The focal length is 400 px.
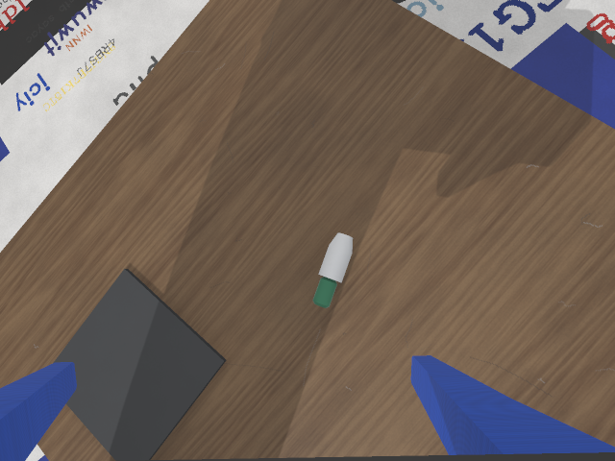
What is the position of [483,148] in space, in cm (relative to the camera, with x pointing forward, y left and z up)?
(20.1, -8.4, 4.0)

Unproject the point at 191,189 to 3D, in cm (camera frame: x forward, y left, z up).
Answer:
(22.0, 6.6, 2.3)

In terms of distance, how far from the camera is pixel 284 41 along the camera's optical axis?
0.742 feet

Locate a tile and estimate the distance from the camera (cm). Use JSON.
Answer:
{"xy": [136, 370], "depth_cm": 20.3}

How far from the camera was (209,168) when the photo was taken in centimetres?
22.0

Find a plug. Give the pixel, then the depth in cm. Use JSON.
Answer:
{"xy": [333, 269], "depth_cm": 18.9}

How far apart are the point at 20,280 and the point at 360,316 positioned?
7.96 inches

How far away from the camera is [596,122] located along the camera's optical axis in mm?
195

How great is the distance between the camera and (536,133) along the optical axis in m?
0.198

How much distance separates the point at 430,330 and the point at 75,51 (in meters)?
0.272

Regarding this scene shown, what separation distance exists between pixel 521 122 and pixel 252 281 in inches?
6.01

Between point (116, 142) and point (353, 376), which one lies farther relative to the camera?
point (116, 142)

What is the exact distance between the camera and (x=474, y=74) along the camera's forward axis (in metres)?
0.207

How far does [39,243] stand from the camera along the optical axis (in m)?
0.229

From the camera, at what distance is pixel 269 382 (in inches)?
7.74

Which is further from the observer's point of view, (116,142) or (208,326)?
(116,142)

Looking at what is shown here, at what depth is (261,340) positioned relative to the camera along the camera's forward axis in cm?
20.1

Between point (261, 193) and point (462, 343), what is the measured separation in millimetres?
121
